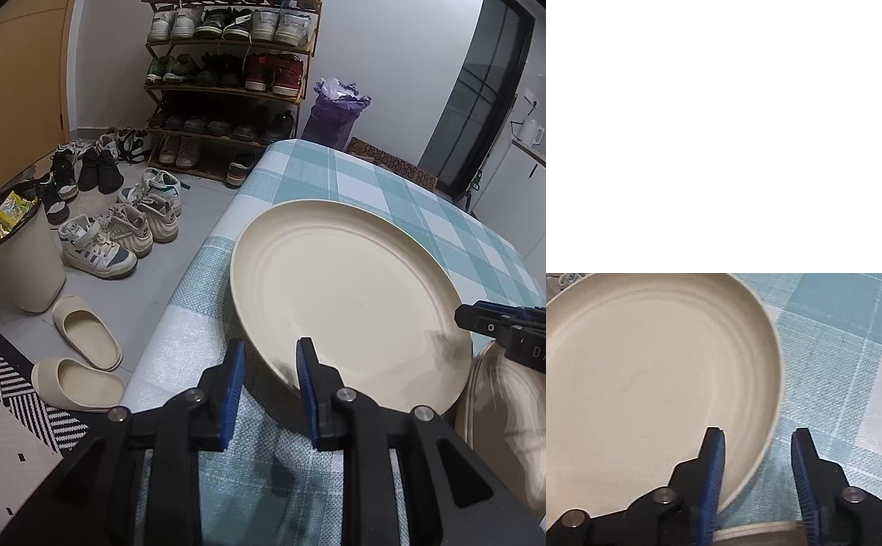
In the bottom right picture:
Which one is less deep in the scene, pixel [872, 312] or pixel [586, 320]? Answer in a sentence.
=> It looks like pixel [872, 312] is nearer.
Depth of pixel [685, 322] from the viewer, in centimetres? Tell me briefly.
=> 19.9 cm.
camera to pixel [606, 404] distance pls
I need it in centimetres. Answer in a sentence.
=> I'd say 18.7 cm.
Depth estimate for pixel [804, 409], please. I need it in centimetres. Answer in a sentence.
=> It's about 16.8 cm away.
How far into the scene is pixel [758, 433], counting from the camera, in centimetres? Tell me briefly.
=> About 14.9 cm from the camera.
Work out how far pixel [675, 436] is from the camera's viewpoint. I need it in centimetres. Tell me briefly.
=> 17.2 cm from the camera.
